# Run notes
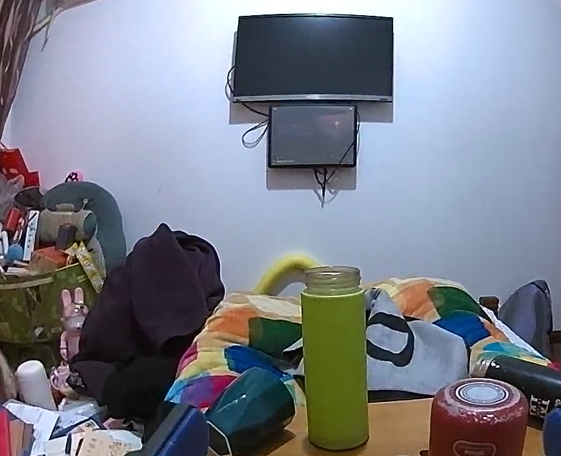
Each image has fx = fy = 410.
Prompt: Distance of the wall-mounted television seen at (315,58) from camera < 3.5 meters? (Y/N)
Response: Y.

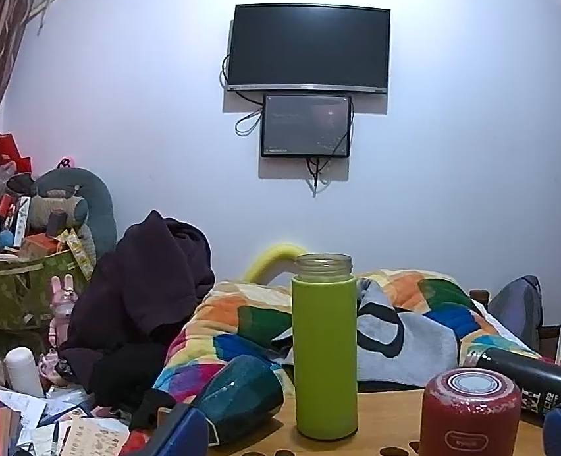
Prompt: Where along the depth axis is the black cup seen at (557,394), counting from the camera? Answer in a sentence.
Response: It's 0.32 meters away.

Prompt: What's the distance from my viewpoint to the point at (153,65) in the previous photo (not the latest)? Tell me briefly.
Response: About 1.88 meters.

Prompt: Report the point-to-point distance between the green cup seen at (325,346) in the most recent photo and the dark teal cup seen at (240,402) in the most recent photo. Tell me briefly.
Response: Estimated: 0.10 meters.

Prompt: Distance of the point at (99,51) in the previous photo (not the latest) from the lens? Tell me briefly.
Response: Estimated at 1.89 meters.

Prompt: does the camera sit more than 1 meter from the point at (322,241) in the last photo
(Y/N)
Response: Y.

